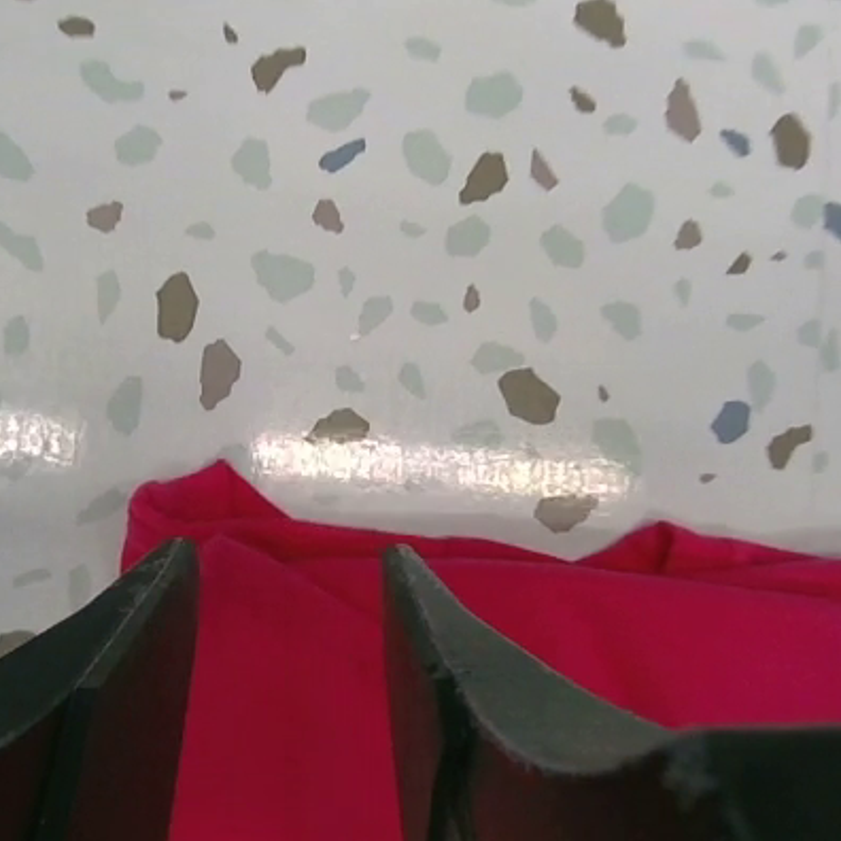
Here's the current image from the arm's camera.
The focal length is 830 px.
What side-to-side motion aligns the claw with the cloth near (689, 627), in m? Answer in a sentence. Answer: The TCP must translate sideways to align with the cloth near (689, 627), by 0.112 m right.
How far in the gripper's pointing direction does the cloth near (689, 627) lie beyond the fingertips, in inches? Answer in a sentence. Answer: The approach depth from the fingertips to the cloth near (689, 627) is about 1.3 in.
